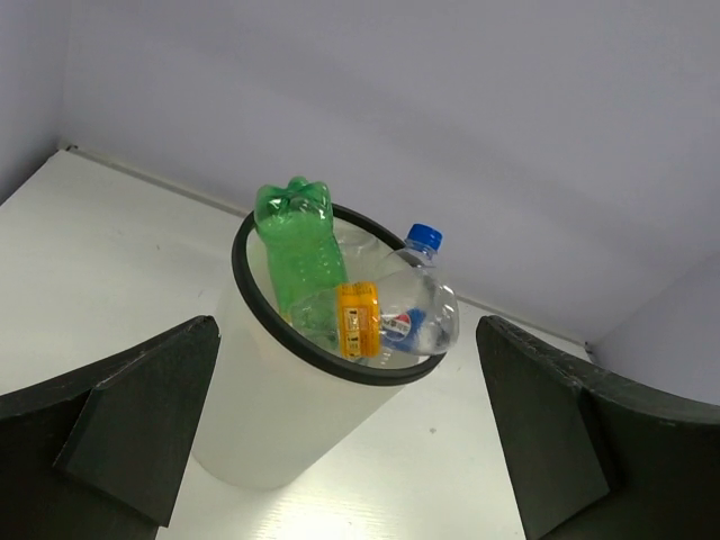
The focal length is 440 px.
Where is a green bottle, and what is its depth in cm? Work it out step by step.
Location: (294, 214)
Opposite edges: (286, 187), (315, 293)
Size in the image = √((315 − 286)² + (293 − 187)²) = 110 px
Real size ≈ 8.0 cm
Depth = focal length × real size / size in the image = 440 × 8.0 / 110 = 32.0 cm
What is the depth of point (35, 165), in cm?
63.0
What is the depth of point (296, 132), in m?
0.70
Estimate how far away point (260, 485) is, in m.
0.43
